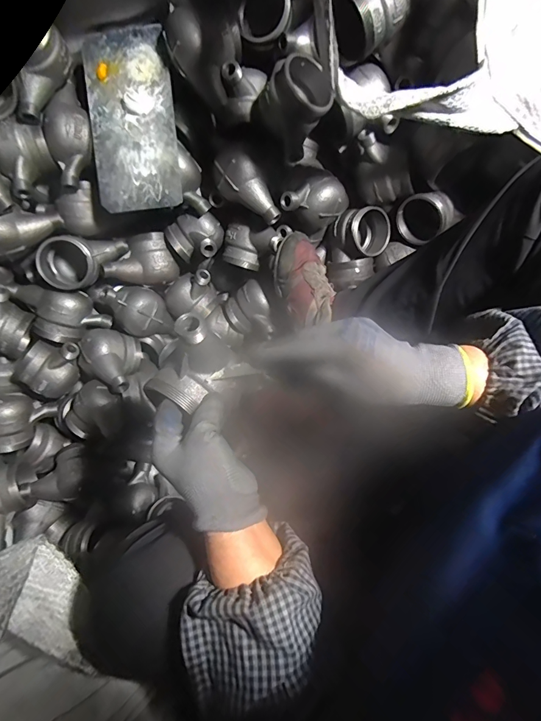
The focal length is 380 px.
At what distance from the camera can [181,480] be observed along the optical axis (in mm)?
305

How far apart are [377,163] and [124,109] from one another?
0.363 meters

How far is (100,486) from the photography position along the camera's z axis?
0.621m

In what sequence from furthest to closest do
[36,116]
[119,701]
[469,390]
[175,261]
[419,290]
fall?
[175,261], [36,116], [419,290], [119,701], [469,390]

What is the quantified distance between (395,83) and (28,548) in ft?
2.248

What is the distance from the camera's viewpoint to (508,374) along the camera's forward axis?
0.301 meters

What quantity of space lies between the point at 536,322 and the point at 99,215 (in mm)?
594

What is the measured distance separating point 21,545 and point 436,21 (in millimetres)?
782

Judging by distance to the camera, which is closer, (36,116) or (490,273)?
(490,273)

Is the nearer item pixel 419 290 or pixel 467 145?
pixel 419 290

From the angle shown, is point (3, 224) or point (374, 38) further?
point (3, 224)

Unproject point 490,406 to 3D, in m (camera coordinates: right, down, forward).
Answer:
(0.178, 0.037, 0.310)

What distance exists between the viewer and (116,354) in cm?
62.0

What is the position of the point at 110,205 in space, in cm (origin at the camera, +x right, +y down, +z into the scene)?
(-22.6, -21.9, 54.1)

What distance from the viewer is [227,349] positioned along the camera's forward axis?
0.377 meters

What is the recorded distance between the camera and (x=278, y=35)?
0.506 metres

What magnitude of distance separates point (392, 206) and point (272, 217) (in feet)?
0.659

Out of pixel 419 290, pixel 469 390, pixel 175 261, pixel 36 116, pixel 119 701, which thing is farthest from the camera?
pixel 175 261

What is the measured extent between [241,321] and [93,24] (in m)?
0.474

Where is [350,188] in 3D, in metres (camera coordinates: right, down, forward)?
(0.128, -0.275, 0.611)

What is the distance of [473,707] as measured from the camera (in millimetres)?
171

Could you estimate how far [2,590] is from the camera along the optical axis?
0.272m

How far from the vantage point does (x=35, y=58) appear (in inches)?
18.90
